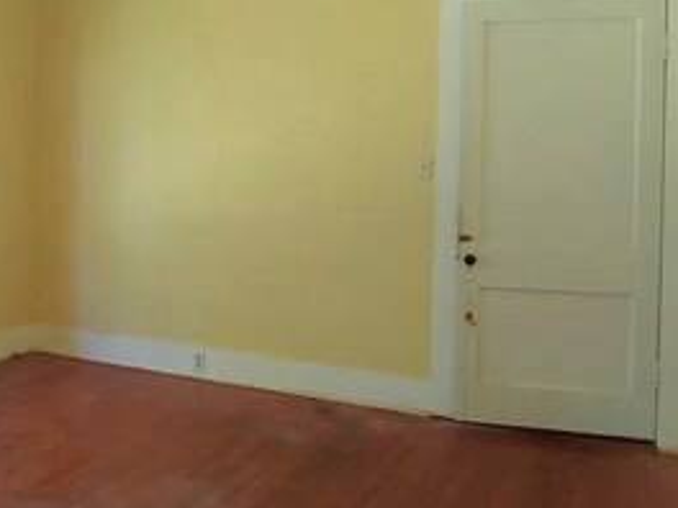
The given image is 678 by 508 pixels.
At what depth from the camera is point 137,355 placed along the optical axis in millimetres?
4831

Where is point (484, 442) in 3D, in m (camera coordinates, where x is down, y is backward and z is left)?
(0.83, -3.99, -0.62)

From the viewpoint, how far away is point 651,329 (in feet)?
13.1

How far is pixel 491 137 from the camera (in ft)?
13.3

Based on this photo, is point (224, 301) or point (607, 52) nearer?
point (607, 52)

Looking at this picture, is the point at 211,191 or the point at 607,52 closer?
the point at 607,52

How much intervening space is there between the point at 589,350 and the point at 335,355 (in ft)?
3.99

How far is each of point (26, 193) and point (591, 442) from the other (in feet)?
11.3

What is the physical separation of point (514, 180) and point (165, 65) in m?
2.04

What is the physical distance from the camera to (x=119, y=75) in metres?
4.69

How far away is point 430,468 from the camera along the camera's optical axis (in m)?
3.63

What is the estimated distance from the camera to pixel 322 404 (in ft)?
14.4

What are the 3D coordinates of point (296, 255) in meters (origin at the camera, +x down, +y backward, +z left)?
(0.00, -4.46, 0.25)

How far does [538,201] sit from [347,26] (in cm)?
128

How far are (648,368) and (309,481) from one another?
165 cm

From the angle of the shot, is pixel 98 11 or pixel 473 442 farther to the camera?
pixel 98 11

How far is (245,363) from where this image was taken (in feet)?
15.1

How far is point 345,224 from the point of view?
4.34 m

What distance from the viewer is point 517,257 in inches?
161

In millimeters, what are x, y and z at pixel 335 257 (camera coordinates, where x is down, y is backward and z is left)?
(8, -4384, 43)

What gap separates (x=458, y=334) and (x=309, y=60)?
159 cm
